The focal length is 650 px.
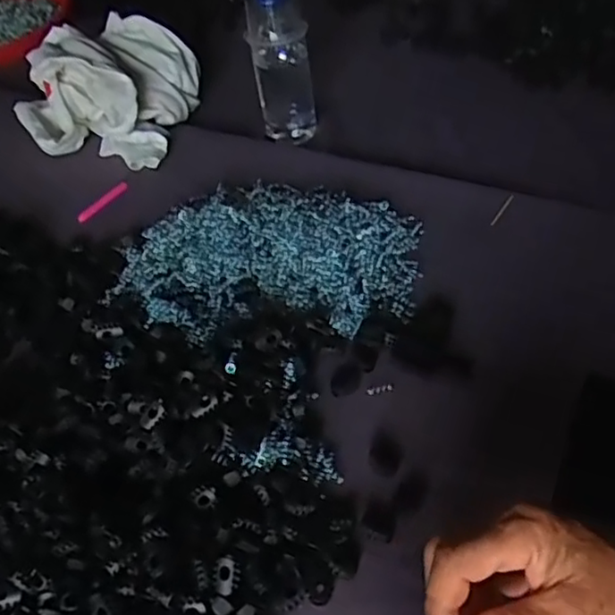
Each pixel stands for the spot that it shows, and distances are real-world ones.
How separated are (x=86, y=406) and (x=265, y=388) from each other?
130 millimetres

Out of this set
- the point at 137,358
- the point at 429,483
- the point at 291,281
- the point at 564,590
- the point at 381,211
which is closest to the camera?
the point at 564,590

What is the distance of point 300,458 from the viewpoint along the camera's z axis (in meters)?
0.449

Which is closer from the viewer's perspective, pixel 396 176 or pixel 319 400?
pixel 319 400

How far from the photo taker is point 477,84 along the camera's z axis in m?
0.820

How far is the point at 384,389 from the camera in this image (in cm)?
49.2

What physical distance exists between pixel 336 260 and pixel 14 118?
0.467 metres

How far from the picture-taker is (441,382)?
49.1 centimetres

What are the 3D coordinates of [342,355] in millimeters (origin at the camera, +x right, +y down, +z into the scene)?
(28, 37, 511)

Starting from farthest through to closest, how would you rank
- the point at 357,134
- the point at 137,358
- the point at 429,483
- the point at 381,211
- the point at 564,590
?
the point at 357,134
the point at 381,211
the point at 137,358
the point at 429,483
the point at 564,590

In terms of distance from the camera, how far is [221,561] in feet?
1.280

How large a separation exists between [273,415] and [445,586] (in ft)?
0.632

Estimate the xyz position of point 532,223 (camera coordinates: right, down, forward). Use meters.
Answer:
(0.216, -0.081, 0.630)

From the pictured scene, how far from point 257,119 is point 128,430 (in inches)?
17.31

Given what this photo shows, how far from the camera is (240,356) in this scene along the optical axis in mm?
488

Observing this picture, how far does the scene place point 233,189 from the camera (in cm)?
66.0

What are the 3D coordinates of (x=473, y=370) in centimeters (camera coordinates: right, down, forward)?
(12.5, 4.8, 49.5)

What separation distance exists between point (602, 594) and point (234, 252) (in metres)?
0.398

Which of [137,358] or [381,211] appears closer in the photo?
[137,358]

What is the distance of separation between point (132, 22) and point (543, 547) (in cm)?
73.0

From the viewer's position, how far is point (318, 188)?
2.147 feet

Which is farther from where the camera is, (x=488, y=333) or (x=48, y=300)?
(x=488, y=333)

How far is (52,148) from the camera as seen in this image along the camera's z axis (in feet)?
2.350
